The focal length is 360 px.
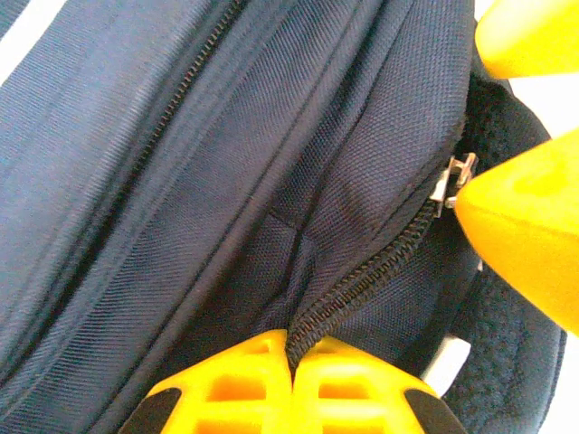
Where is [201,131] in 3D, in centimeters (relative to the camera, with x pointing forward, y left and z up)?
(9.6, 2.3, 2.4)

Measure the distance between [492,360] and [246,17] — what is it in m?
0.11

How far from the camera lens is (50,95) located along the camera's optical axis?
0.320 feet

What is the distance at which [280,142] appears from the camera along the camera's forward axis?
9.4 centimetres

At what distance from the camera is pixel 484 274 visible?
0.10 metres

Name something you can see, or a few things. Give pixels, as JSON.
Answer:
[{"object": "metal zipper slider", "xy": [450, 181]}]

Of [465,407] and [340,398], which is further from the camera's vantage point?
[465,407]

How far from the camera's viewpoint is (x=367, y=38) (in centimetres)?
9.5

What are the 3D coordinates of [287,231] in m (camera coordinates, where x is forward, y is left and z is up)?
(0.098, 0.000, -0.003)

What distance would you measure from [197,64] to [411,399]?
0.289ft

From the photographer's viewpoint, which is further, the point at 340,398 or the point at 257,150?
the point at 257,150

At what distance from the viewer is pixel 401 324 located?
0.318 ft

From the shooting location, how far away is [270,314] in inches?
3.84

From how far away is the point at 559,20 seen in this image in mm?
75

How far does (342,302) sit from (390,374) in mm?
17

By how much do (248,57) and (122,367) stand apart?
8.9 cm

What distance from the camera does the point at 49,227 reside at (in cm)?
8.8
